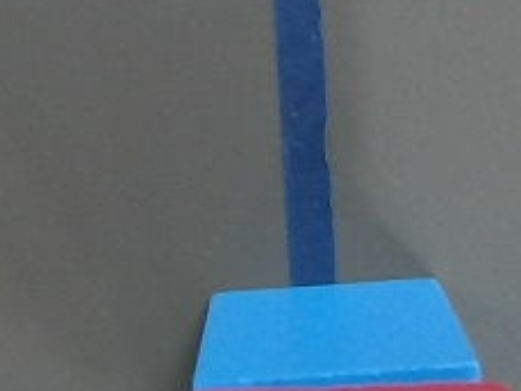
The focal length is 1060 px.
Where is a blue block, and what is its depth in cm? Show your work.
Pixel: (387, 348)
Edge pixels: (203, 339), (463, 329)
Span in the image = √((463 − 203)² + (339 − 329)²) = 260 px
Actual span ≈ 4.8 cm
Distance from the camera = focal length × actual span / span in the image = 1060 × 4.8 / 260 = 19.6 cm
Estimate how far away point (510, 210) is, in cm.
22.5
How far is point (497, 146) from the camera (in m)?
0.22
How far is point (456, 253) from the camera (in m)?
0.23
